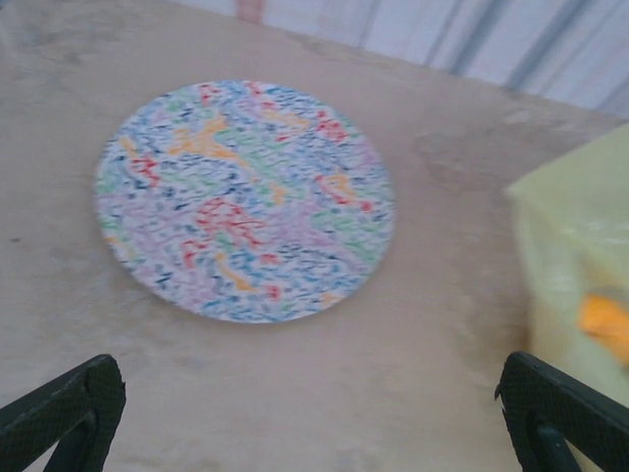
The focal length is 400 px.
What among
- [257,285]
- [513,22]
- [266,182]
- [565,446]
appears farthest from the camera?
[513,22]

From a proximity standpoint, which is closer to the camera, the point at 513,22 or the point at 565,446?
the point at 565,446

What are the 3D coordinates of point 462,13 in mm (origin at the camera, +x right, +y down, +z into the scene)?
(168, -252, 452)

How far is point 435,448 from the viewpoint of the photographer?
0.928ft

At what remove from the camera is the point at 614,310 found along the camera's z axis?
29.0cm

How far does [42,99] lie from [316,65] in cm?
28.4

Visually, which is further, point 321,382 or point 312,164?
point 312,164

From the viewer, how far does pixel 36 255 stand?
28.7 cm

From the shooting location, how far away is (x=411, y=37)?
0.480 meters

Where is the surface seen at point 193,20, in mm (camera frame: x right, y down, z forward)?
(-140, -249, 456)

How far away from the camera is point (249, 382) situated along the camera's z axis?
27.7 cm

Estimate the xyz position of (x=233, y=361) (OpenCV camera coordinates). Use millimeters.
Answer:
(-57, 89, 281)

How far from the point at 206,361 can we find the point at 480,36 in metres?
0.466

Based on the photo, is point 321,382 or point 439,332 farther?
point 439,332

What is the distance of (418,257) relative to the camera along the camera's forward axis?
0.362 meters

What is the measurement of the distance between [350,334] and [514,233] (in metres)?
0.211

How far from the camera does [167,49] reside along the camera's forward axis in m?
0.422

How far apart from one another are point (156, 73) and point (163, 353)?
0.285 metres

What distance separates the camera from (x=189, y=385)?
26.7cm

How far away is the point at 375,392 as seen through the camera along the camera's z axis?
0.961 ft

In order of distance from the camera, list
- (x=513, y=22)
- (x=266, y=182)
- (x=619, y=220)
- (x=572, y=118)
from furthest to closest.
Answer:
(x=572, y=118) → (x=513, y=22) → (x=266, y=182) → (x=619, y=220)

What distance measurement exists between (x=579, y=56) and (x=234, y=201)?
45.4 centimetres

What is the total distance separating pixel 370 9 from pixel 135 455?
48.3cm
